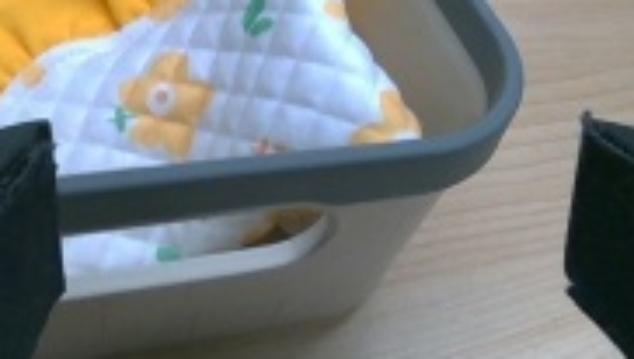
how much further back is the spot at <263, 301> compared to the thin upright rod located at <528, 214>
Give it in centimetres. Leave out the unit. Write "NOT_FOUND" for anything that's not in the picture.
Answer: NOT_FOUND
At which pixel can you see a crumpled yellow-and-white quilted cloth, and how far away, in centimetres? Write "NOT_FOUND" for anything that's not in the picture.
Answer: <172, 29>, 22.1 cm
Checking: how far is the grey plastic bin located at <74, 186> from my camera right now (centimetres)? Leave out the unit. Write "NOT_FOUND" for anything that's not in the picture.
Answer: 13.5
